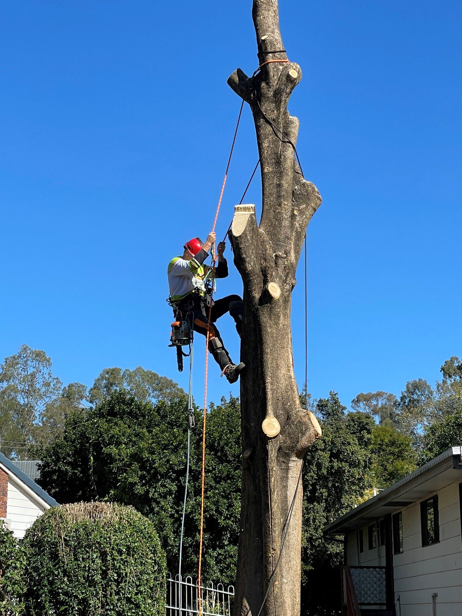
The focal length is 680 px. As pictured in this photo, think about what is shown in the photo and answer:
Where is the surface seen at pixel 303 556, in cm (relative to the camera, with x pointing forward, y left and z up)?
(1977, -208, -717)

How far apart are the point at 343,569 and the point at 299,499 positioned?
10.9 meters

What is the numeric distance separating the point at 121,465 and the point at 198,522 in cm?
341

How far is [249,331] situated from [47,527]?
6.26 m

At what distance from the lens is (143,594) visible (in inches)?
422

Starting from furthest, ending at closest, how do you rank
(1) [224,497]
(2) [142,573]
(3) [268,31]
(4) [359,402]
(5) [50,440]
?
(4) [359,402]
(5) [50,440]
(1) [224,497]
(2) [142,573]
(3) [268,31]

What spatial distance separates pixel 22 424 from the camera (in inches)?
2128

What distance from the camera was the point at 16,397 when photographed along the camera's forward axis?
54156 mm

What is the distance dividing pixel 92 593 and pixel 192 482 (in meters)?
6.48

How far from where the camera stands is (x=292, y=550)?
524 cm

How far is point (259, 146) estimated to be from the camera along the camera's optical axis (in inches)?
254

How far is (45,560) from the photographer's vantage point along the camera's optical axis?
10188 mm

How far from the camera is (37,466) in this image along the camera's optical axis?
76.2 feet

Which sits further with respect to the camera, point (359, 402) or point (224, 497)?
point (359, 402)

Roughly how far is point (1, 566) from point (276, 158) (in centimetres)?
705

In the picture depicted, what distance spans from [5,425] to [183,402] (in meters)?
35.7

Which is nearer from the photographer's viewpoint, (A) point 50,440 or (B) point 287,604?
(B) point 287,604

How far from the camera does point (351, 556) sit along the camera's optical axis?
20781 mm

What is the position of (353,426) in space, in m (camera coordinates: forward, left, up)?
(25.44, -4.55, -4.39)

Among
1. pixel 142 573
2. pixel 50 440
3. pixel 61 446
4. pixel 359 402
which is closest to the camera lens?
pixel 142 573

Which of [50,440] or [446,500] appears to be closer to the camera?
[446,500]

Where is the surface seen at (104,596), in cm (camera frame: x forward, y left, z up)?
(1038, 192, -438)

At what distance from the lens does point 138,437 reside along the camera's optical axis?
1891cm
